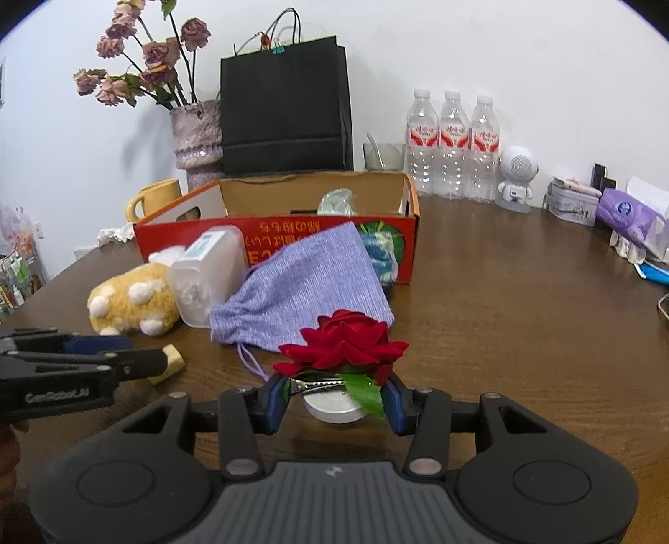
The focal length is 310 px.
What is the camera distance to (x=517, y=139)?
515 mm

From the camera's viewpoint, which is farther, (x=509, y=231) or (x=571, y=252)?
(x=509, y=231)

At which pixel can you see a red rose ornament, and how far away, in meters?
(345, 337), 0.123 meters

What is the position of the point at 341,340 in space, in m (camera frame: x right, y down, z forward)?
(0.002, 0.015, 0.123)

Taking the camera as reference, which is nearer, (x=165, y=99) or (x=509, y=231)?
(x=509, y=231)

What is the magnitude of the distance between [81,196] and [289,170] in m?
0.959

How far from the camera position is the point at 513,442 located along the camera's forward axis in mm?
59

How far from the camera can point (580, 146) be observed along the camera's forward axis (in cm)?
46.8

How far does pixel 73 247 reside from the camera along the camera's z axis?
3.322 ft

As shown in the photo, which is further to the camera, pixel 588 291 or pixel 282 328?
pixel 588 291

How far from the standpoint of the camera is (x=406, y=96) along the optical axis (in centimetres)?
53.1

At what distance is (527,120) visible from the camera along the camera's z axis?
483mm

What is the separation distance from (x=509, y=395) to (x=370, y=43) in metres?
0.670

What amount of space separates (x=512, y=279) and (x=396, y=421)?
11.20 inches

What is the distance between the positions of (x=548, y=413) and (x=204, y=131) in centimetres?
72.5

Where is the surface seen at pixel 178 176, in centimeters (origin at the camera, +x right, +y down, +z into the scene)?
(-44.5, -35.3, 74.1)

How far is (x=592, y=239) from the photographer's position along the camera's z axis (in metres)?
0.421

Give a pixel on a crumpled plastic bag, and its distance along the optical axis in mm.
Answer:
[337, 201], 349 mm

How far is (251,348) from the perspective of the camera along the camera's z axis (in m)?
0.233
